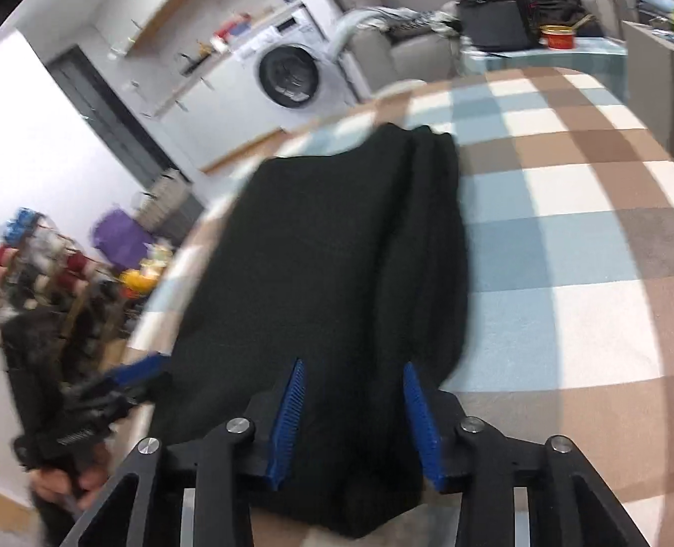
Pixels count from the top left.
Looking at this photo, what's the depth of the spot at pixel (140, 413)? The camera is 0.29 meters from the spot at pixel (140, 413).
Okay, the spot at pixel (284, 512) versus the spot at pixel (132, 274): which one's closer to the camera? The spot at pixel (284, 512), by the look of it.
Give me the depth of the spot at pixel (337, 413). The depth is 0.15 meters.
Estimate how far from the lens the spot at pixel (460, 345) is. Looks like 0.18 meters.
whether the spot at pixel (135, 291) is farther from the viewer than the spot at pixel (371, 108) yep
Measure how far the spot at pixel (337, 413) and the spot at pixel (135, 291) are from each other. I'd say 1.15 meters.
